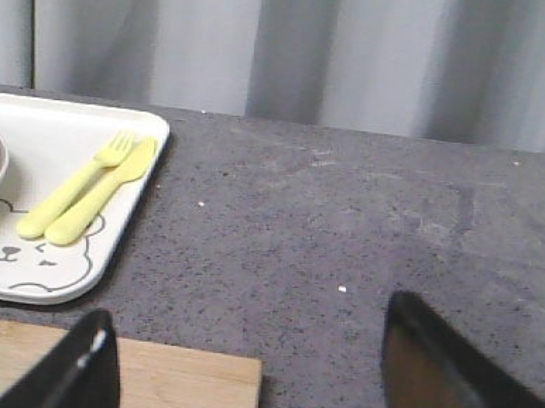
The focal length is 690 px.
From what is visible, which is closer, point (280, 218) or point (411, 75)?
point (280, 218)

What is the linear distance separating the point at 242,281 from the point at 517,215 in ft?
0.820

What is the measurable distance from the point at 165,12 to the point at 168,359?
16.76 inches

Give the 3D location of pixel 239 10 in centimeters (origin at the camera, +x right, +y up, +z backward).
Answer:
(-3.3, 19.4, -68.4)

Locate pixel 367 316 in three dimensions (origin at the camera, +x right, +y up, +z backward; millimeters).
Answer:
(62, -73, -458)

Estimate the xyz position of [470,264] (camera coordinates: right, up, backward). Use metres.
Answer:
(0.145, -0.044, -0.516)

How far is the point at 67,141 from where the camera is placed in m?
0.607

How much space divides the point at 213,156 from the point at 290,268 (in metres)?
0.169

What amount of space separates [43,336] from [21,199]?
170 mm

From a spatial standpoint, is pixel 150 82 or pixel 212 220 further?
pixel 150 82

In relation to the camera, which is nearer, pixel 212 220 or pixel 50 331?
pixel 50 331

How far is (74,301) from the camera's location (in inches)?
17.38

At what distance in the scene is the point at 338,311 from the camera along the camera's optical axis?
0.459 meters

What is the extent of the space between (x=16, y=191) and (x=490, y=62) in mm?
459

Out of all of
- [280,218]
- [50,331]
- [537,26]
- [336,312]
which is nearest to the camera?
[50,331]

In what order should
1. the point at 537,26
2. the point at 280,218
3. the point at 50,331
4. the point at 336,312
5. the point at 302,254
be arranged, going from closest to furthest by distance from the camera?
the point at 50,331, the point at 336,312, the point at 302,254, the point at 280,218, the point at 537,26

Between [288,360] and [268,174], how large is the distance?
22.0cm

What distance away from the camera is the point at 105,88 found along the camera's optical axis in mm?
751

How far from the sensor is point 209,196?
1.846 feet

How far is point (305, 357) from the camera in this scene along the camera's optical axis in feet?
1.383

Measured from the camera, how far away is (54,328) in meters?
0.393

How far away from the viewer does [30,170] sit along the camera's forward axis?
564 mm

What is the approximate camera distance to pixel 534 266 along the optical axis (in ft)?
1.716
